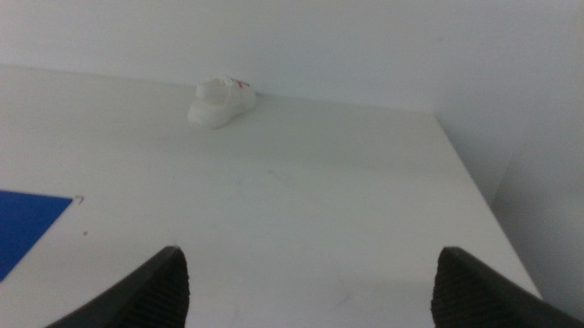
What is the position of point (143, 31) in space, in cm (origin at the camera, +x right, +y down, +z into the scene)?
(-20.6, -19.5, 60.0)

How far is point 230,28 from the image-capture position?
589 mm

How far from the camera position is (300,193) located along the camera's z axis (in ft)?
1.354

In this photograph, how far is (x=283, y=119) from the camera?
570mm

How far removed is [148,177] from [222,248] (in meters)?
0.133

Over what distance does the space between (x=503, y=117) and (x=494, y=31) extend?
0.134 meters

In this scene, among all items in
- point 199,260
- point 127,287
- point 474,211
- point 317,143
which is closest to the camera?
point 127,287

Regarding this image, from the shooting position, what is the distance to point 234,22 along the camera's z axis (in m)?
0.584

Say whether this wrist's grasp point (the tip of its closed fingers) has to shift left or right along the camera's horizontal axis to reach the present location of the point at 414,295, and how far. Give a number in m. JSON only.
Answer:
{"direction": "right", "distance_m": 0.088}

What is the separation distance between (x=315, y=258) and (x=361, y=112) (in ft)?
1.090

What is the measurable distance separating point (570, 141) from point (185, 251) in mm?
514

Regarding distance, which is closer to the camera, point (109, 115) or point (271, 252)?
point (271, 252)

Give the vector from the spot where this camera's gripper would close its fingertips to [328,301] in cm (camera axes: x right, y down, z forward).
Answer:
(2.4, 6.5, 17.7)

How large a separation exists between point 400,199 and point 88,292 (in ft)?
0.949

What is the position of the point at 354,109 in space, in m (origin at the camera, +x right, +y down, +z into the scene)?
(0.104, -0.085, 0.624)

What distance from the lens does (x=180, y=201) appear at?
15.24 inches

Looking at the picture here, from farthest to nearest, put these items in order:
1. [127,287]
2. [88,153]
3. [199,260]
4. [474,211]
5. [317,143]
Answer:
[317,143] > [88,153] > [474,211] > [199,260] > [127,287]

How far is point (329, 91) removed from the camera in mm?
626

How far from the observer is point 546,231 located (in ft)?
1.889

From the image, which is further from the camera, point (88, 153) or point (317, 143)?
point (317, 143)

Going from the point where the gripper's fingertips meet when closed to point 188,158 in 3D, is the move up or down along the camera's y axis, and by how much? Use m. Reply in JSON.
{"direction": "up", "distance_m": 0.040}

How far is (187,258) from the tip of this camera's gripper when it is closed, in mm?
225

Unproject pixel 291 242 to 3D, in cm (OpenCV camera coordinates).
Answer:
(0.5, 6.5, 34.9)

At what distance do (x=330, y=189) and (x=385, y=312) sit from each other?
158 millimetres

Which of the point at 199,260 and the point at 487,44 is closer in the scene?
the point at 199,260

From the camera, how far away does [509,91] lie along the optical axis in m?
0.613

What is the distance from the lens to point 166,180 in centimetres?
41.7
